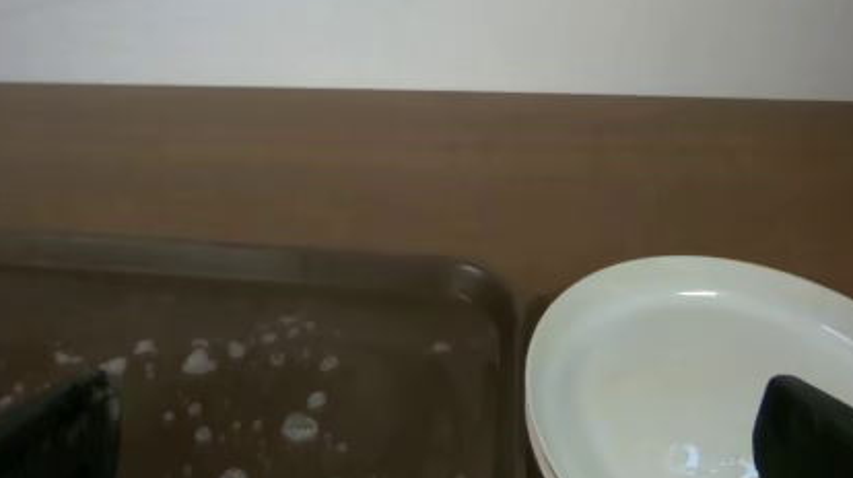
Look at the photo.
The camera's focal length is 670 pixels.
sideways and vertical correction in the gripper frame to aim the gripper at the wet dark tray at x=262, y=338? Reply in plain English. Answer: The sideways and vertical offset from the gripper's axis to the wet dark tray at x=262, y=338 is 9.0 cm left and 15.6 cm down.
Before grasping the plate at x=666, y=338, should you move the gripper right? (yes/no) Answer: yes
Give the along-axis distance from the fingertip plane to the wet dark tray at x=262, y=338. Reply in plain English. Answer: The forward offset of the wet dark tray at x=262, y=338 from the gripper's fingertips along the approach axis is 20.5 cm.
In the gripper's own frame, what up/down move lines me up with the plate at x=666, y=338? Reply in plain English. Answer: The gripper's vertical error to the plate at x=666, y=338, expressed in its own frame, is 14.5 cm down.
